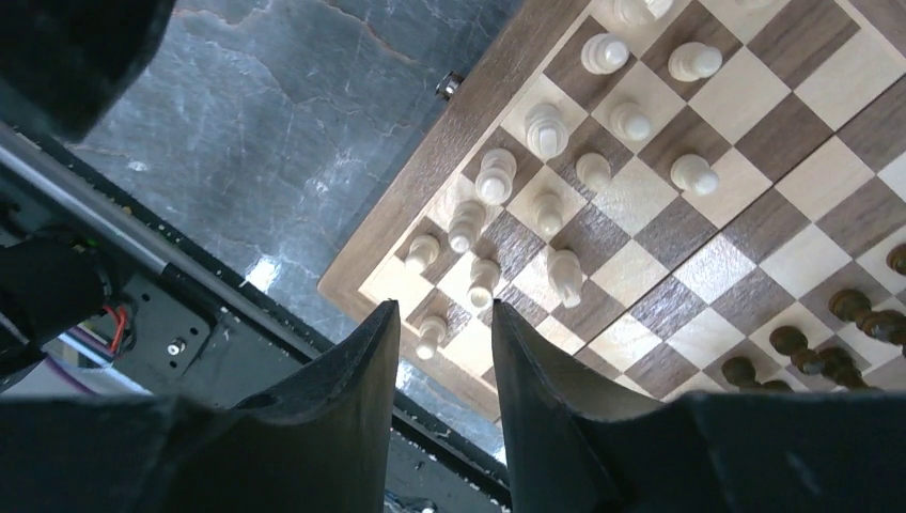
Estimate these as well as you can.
Q: Compute the distance along the gripper's forward axis from the finger tips to the board at pixel (x=715, y=267).
A: 2.5 in
Q: Relative to where the hand is now, is the board at pixel (x=715, y=267) left or right?
A: Right
